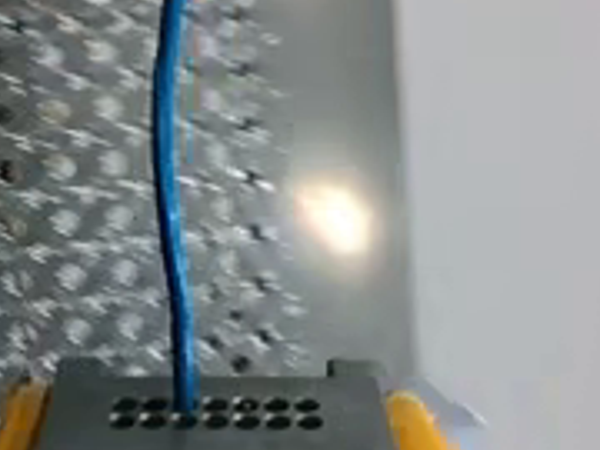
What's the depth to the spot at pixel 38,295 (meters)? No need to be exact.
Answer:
About 0.36 m
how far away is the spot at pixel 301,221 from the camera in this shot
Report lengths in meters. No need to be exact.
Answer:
About 0.38 m
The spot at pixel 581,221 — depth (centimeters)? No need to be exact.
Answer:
About 43 cm
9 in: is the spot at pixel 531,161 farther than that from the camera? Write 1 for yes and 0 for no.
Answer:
1
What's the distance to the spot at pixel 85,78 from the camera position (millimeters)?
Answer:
About 358 mm
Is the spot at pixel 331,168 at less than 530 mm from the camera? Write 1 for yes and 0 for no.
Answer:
1
